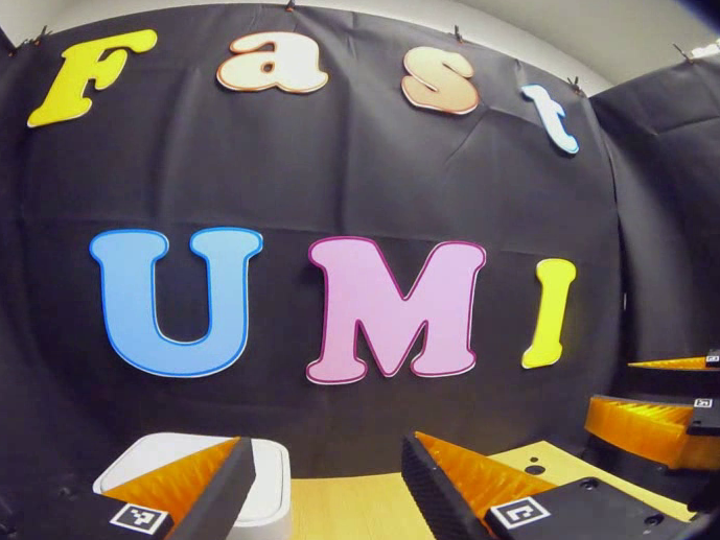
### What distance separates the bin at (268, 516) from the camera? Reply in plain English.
Its depth is about 0.219 m.

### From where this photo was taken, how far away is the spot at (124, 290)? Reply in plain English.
Looks like 0.499 m.

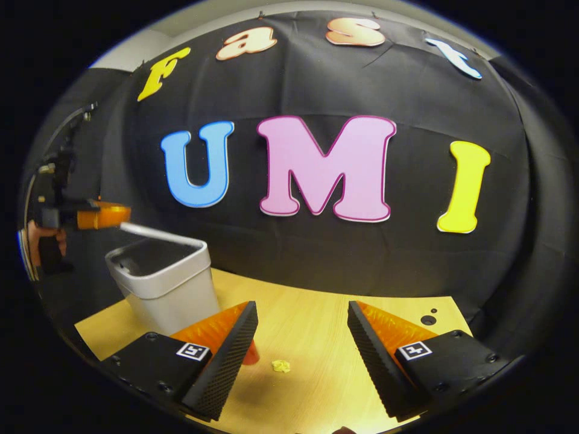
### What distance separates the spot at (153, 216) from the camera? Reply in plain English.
Its depth is about 0.803 m.

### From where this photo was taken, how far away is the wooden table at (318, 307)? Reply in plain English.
Looks like 0.619 m.

